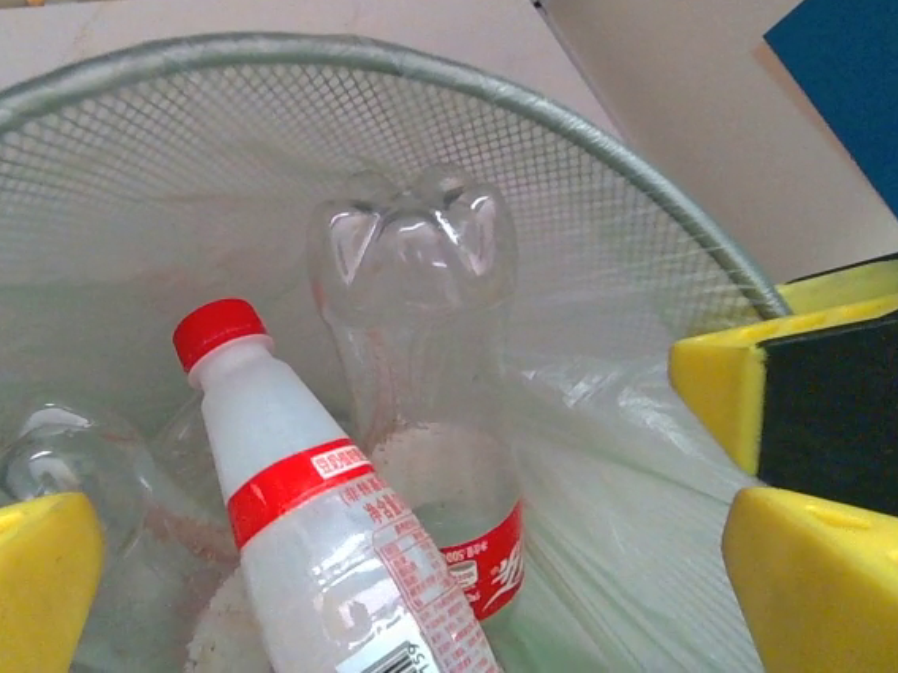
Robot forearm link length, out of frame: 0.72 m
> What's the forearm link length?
The forearm link is 0.72 m long.
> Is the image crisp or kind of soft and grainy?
It's a bit soft and grainy.
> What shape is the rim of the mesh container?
The rim is round, seen as a curved arc.
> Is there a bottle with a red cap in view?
Yes, there's a white bottle with a red cap.
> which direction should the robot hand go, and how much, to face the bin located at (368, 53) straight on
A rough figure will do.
11 mm to the left and 58 mm up, roughly.
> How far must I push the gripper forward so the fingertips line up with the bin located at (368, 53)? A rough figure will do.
About 108 mm.
